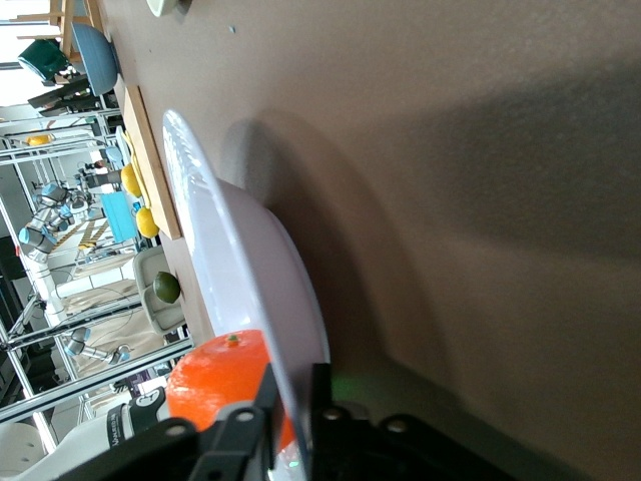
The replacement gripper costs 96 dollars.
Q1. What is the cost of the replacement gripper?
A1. 96 dollars

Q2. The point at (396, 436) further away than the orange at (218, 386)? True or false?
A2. false

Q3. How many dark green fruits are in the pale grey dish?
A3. Just one

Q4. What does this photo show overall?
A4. A black gripper is at the edge of a white dish holding an orange fruit on a brownish tabletop, and the view is turned sideways. Other dishes, yellow fruit and a wooden board sit farther along the table. Metal frames and robot arms fill the background.

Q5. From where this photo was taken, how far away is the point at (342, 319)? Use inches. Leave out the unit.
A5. 6.8

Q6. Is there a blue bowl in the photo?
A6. Yes, there is a blue bowl.

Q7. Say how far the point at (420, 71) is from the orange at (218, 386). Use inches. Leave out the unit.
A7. 5.5

